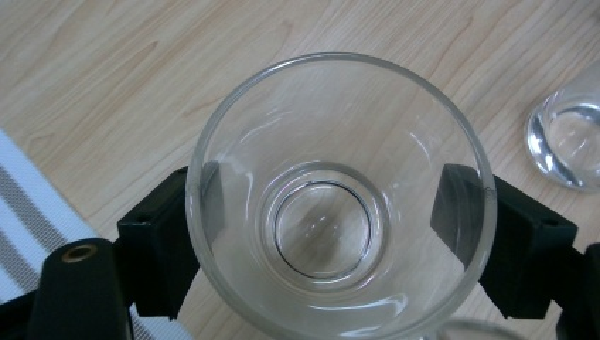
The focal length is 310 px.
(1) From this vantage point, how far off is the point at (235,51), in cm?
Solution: 21.4 centimeters
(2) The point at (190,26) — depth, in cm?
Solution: 22.1 centimeters
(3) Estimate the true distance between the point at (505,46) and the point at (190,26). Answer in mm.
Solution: 223 millimeters
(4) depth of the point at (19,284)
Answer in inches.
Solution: 6.9 inches
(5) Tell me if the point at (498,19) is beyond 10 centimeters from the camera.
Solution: yep
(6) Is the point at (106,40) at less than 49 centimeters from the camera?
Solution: yep
